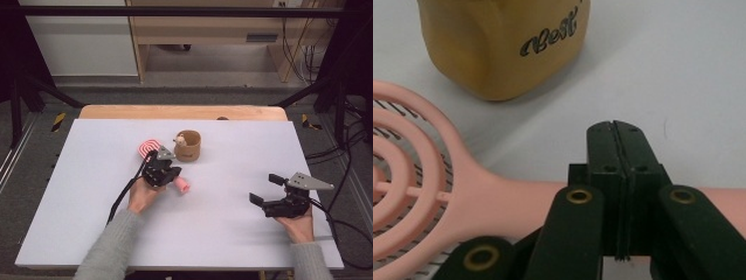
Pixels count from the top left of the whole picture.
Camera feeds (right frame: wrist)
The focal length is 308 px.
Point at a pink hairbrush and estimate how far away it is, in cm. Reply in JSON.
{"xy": [386, 194], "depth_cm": 10.2}
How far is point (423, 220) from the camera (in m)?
0.100
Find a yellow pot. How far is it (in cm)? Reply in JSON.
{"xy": [499, 24], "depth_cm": 11.6}
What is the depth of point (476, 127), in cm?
14.9
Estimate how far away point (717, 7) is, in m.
0.200
